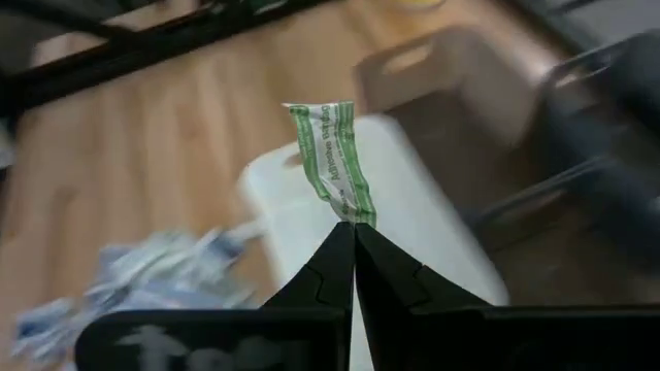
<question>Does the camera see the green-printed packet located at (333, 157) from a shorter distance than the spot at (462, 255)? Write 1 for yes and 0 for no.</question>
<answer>1</answer>
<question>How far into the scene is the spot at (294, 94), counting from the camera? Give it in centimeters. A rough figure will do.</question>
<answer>45 centimeters</answer>
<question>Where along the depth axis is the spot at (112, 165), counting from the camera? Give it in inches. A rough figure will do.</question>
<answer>17 inches</answer>
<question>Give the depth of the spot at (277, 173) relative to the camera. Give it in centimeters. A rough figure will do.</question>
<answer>30 centimeters</answer>
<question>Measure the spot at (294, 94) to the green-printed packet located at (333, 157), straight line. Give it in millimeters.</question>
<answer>345 millimeters</answer>
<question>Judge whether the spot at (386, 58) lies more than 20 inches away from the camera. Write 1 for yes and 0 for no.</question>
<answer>0</answer>
